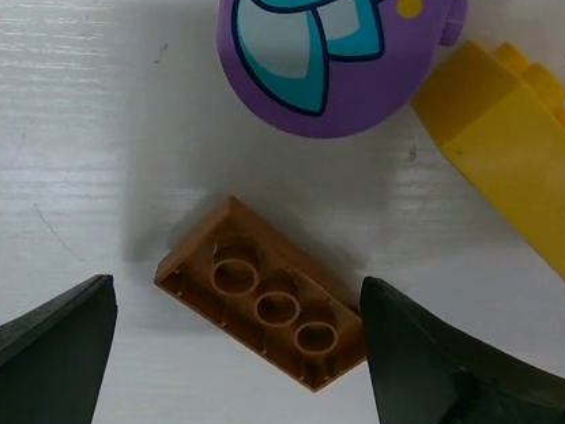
Q: Suppose I rotate this shot 90° counterclockwise to make it portrait. Will the upside-down orange-brown brick located at (x=266, y=312) sit lower or higher in the frame than the yellow brick located at (x=550, y=195)?
A: Lower
Q: If someone named the wrong side of the yellow brick located at (x=550, y=195) for the upside-down orange-brown brick located at (x=266, y=312) from the camera's view, which side would a correction say: left or right?
A: Left
